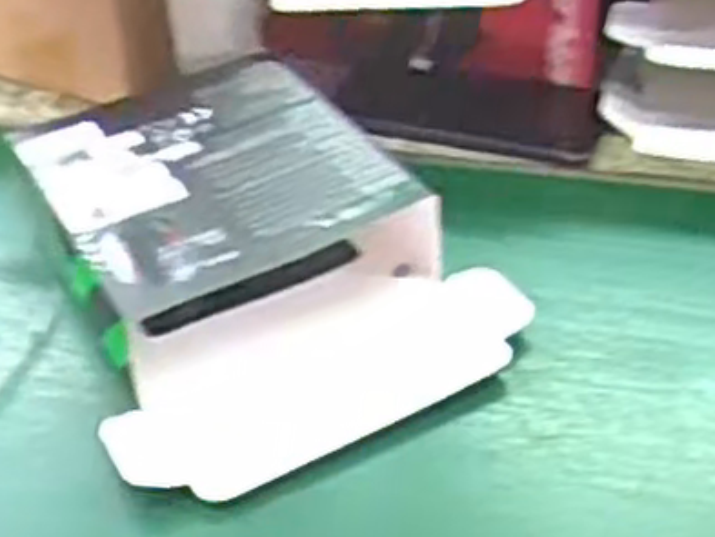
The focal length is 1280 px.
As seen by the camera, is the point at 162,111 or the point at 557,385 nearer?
the point at 557,385

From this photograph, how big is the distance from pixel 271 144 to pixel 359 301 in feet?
0.310

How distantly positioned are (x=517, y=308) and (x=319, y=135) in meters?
0.139

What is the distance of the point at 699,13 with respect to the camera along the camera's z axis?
2.502 ft

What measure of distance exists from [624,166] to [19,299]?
338 mm

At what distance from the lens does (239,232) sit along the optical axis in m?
0.604

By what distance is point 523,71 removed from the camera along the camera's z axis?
771 mm

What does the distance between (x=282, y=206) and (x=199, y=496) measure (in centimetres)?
14.7

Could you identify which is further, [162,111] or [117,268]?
[162,111]

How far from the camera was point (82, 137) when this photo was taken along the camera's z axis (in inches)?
26.39

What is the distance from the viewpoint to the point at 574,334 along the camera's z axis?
613mm

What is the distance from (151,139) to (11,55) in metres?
0.228

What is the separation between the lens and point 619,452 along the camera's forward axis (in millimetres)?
562

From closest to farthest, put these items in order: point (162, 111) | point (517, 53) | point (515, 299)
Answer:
point (515, 299), point (162, 111), point (517, 53)

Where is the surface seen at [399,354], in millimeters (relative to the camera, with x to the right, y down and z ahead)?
(20, 40, 602)

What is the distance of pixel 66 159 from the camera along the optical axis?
65.7 cm

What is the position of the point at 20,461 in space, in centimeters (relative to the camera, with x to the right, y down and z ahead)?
(-15.1, 8.7, 58.2)

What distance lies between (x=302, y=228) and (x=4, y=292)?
0.179 m

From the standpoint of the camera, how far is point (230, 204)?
0.618m

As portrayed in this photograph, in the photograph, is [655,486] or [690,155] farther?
[690,155]

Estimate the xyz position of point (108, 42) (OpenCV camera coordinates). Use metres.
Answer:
(-0.155, -0.140, 0.795)

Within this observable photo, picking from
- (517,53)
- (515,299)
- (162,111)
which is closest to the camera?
(515,299)

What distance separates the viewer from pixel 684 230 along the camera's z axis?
0.677 meters
